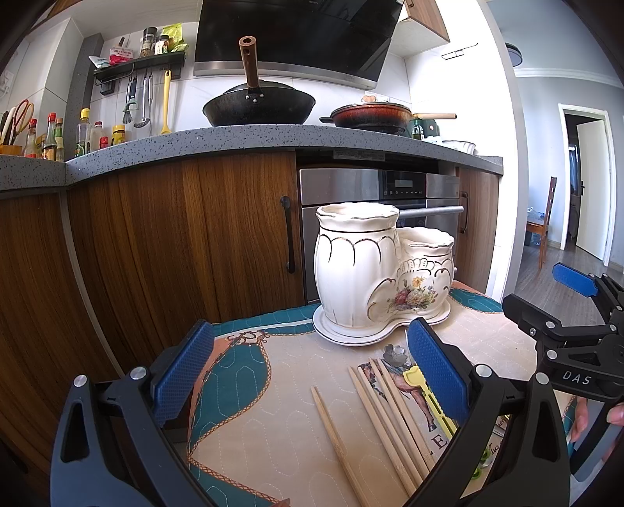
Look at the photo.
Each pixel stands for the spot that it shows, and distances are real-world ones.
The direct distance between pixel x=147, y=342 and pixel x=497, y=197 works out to 140.3 centimeters.
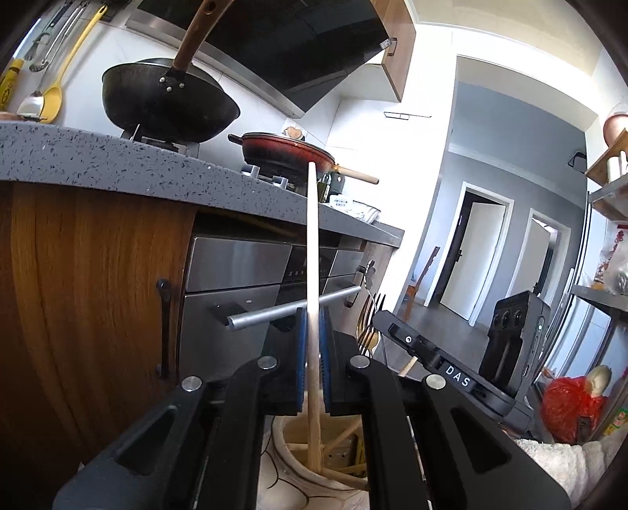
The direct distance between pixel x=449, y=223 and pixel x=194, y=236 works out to 369.8 centimeters.
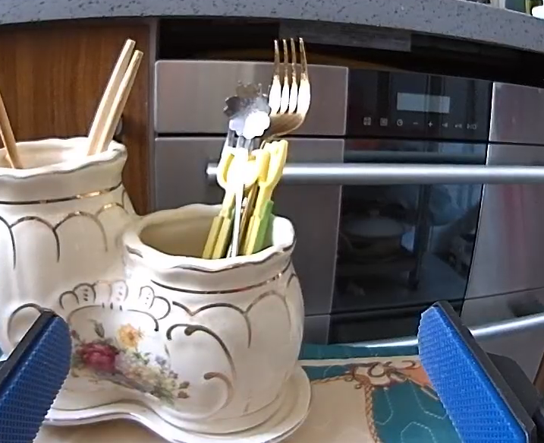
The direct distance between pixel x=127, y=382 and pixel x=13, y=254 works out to 8.4 centimeters.
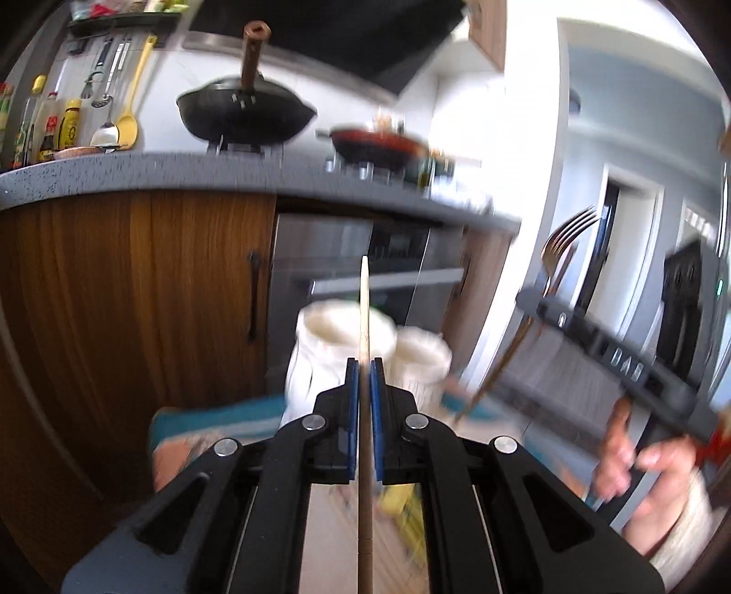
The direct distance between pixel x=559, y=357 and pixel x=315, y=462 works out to 237.4 centimeters.
